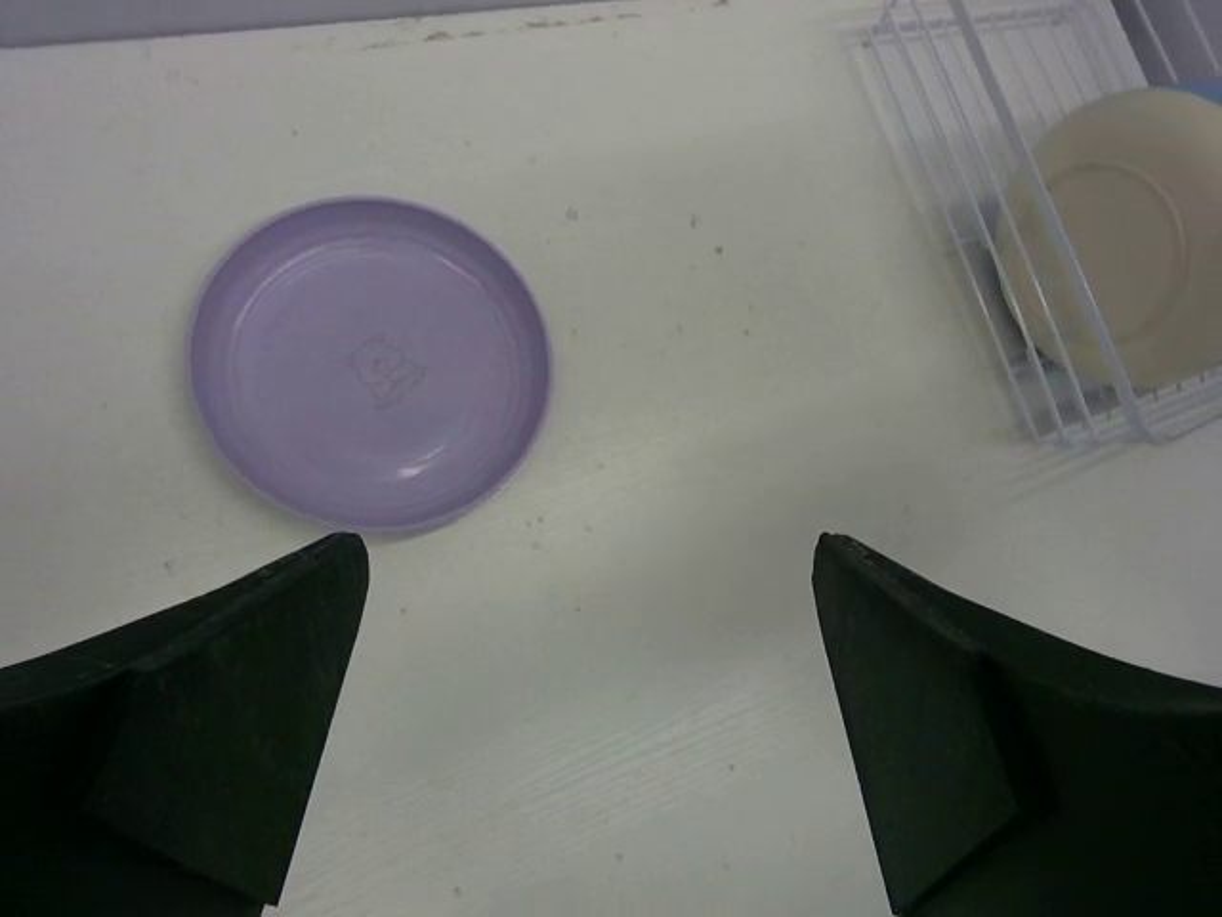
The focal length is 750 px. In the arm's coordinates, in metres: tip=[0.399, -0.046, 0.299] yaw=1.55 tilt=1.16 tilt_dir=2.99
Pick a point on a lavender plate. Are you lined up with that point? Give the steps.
Lavender plate: at (371, 362)
Spot straight below the gripper: (450, 622)
Error right in the image ≈ -0.055 m
Error up in the image ≈ 0.148 m
Image right, in the arm's axes = (cos(yaw), sin(yaw)) = (cos(1.55), sin(1.55)) = (0.021, 1.000)
Image up, in the arm's axes = (-sin(yaw), cos(yaw)) = (-1.000, 0.021)
Move = error right × image right + error up × image up = -0.055 × (0.021, 1.000) + 0.148 × (-1.000, 0.021) = (-0.149, -0.052) m
New position = tip + move = (0.399, -0.046) + (-0.149, -0.052) = (0.250, -0.098) m
Distance to move = √((-0.149)² + (-0.052)²) = 0.158 m
Lined up (within 0.02 m)? 0.158 ≥ 0.02, so no
